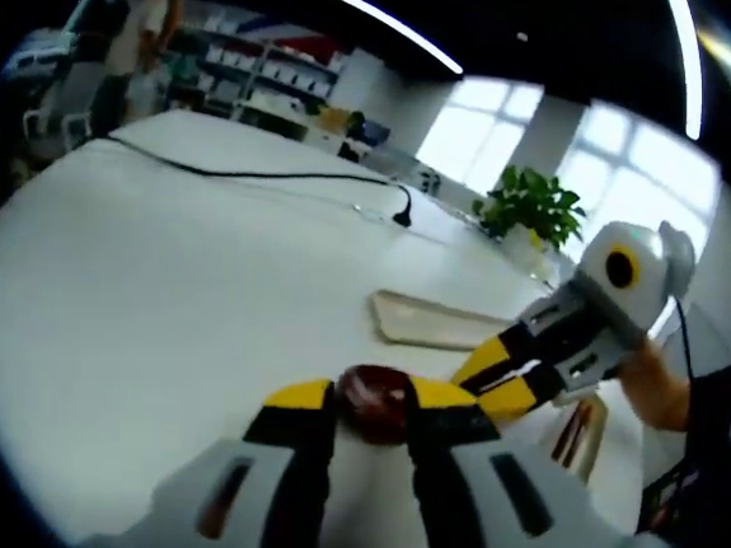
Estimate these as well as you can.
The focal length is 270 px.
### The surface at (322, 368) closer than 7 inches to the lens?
Yes

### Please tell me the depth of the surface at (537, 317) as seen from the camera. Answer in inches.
Measured from the camera, the surface at (537, 317) is 6.0 inches away.

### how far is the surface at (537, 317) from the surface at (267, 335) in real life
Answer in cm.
distance from the surface at (267, 335) to the surface at (537, 317) is roughly 17.0 centimeters

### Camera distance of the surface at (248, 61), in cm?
Along the camera's viewing axis, the surface at (248, 61) is 293.3 centimeters out.

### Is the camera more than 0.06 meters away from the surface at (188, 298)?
Yes

